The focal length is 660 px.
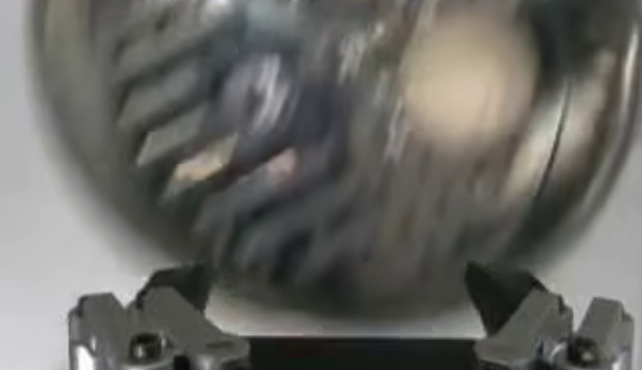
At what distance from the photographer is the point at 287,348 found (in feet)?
0.544

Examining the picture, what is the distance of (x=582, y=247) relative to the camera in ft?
1.761

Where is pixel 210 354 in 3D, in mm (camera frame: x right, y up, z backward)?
(-24, -37, -150)

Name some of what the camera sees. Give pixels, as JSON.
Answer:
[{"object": "steamer", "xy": [162, 180]}]

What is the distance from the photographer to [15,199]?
1.578ft

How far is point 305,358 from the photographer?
16.2cm

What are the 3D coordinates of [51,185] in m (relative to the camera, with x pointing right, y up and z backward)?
(-0.199, 0.001, -0.485)

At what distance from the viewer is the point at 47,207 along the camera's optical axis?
1.588ft

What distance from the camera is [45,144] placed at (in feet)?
1.592

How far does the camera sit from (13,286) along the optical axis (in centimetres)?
47.8

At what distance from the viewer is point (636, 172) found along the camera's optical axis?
1.788 feet
